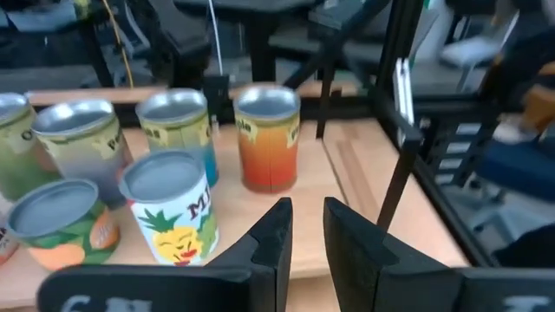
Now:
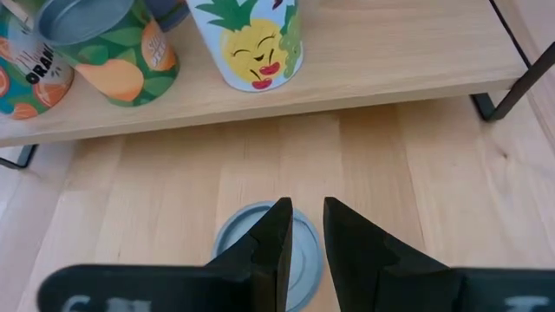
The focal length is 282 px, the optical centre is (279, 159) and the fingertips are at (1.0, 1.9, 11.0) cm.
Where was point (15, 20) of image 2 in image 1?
out of view
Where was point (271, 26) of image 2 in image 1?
[189, 229]
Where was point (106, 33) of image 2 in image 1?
[64, 228]
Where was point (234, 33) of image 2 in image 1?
[161, 234]
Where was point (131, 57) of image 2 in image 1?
[79, 241]
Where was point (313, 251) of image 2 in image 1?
out of view
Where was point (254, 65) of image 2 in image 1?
[176, 251]
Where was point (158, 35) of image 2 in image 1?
[106, 222]
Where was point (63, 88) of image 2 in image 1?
[4, 258]
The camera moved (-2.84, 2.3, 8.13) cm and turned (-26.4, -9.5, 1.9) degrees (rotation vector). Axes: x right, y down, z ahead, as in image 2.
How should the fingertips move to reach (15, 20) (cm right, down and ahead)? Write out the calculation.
Match in image 1: out of view, so can't triangulate
Depth by eye ≈ 19.0 cm
Right of the camera ≈ -18.0 cm
Down from the camera ≈ -9.5 cm
Offset = (right, down, depth) − fingertips = (-18.0, -9.5, 19.0) − (1.0, 1.9, 11.0) = (-19.0, -11.4, 8.0) cm
Between the fingers? no
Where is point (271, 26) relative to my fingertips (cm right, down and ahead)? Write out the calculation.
Match in image 1: (189, 229)
Lens distortion: small
With the camera's turn undone = (189, 229) rotated by (26.4, 9.5, -1.9) degrees = (240, 98)
Disparity in y = 98 − 26 = 72 px
Pixels from centre = 98 − 159 = -61 px
Depth = (focal length × move down − pixels from centre × move ahead) / disparity = (282 × 2.3 − (-61) × 8.13) / 72 = (648.6 − (-495.93)) / 72 = 1144.53 / 72 = 15.9 cm
Right of the camera = (x − centre x) × depth / focal length = (271 − 279) × 15.9 / 282 = -0.5 cm
Down from the camera = (y − centre y) × depth / focal length = (26 − 159) × 15.9 / 282 = -7.5 cm
Offset = (right, down, depth) − fingertips = (-0.5, -7.5, 15.9) − (1.0, 1.9, 11.0) = (-1.5, -9.4, 4.9) cm
Between the fingers? no
